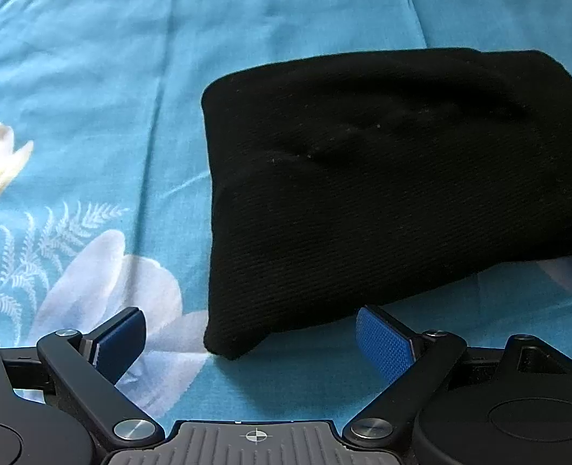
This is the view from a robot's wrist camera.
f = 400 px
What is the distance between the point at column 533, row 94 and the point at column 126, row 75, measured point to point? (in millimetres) Approximately 313 mm
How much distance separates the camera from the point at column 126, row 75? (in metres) Approximately 0.303 m
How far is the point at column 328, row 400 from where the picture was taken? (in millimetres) Approximately 212 mm
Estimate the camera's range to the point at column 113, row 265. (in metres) Approximately 0.245 m
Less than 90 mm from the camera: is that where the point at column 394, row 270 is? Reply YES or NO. NO
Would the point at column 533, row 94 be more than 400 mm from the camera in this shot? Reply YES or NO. NO
